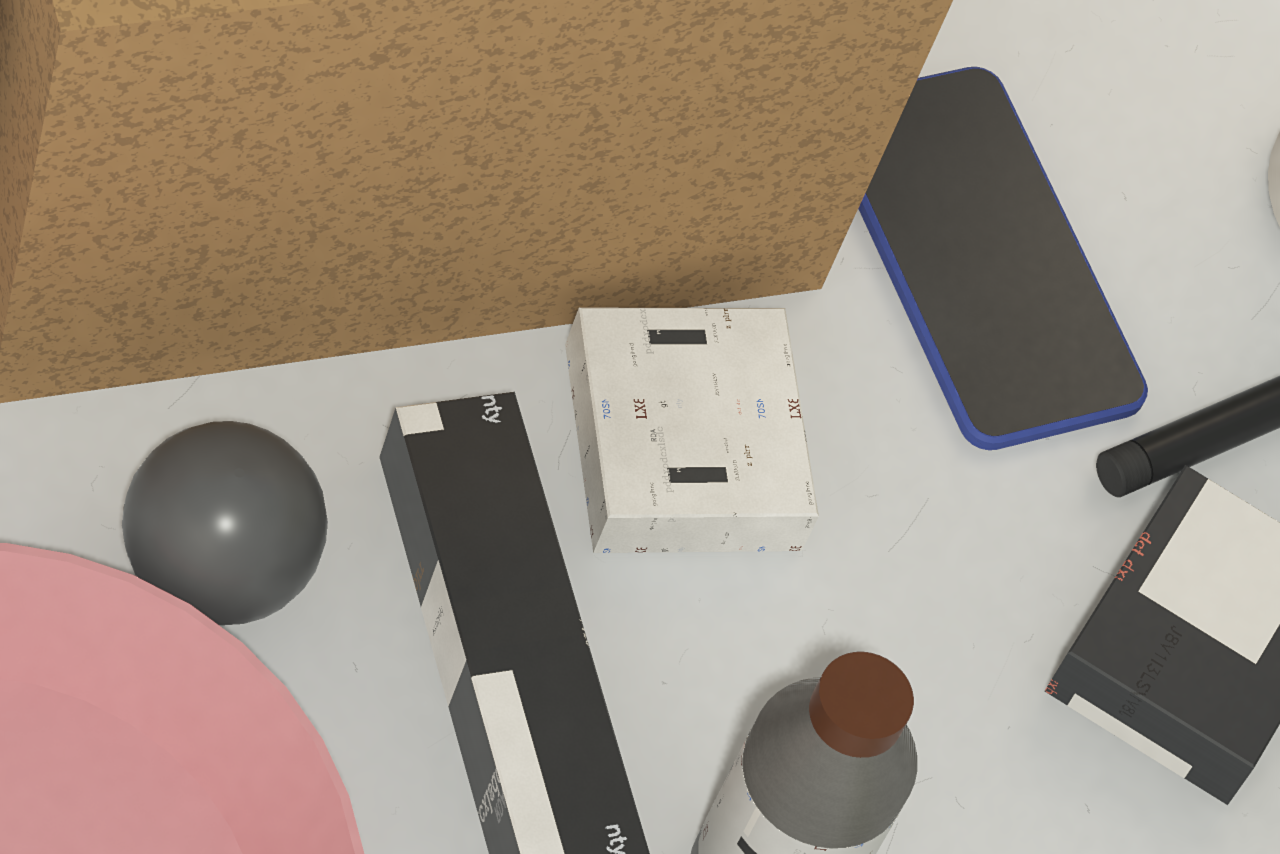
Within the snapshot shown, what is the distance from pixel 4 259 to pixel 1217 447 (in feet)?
1.427

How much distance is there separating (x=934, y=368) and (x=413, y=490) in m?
0.208

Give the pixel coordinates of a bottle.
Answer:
(820,766)

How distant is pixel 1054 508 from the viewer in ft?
5.591

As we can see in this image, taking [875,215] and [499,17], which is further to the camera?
[875,215]

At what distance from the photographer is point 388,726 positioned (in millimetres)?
1606

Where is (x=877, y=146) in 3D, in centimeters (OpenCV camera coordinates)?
(8.0, -9.5, 165.1)

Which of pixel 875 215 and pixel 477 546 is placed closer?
pixel 477 546

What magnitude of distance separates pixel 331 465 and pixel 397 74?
179 mm

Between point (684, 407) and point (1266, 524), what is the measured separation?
20.6cm

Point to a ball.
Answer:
(226, 521)

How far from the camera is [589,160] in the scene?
63.19 inches

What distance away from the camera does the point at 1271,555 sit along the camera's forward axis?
1.677 meters

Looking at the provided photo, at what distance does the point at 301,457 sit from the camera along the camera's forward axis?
5.216ft

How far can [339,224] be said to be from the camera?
5.236 feet

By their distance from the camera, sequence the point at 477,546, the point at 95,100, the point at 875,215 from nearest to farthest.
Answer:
the point at 95,100 → the point at 477,546 → the point at 875,215

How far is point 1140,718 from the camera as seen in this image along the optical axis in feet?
5.402

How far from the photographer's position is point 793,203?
5.477ft

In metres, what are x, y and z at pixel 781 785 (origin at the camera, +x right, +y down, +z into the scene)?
(0.044, 0.111, 1.516)
